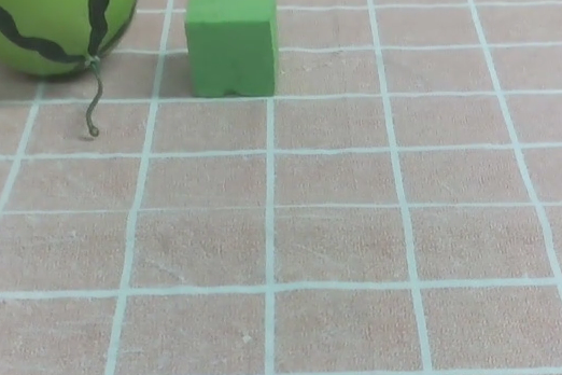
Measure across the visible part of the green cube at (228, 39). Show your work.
True size ≈ 3.6 cm
Edges: (186, 40), (276, 38)
Apparent size = √((276 − 186)² + (40 − 38)²) = 90 px
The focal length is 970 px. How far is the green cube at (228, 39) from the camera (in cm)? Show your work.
Distance from the camera = focal length × true size ÷ apparent size = 970 × 3.6 ÷ 90 = 38.8 cm
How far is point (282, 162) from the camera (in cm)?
38.0
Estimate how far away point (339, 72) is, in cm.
42.9
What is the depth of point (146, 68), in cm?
43.1
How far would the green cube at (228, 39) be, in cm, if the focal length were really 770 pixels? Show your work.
Distance from the camera = focal length × true size ÷ apparent size = 770 × 3.6 ÷ 90 = 30.8 cm
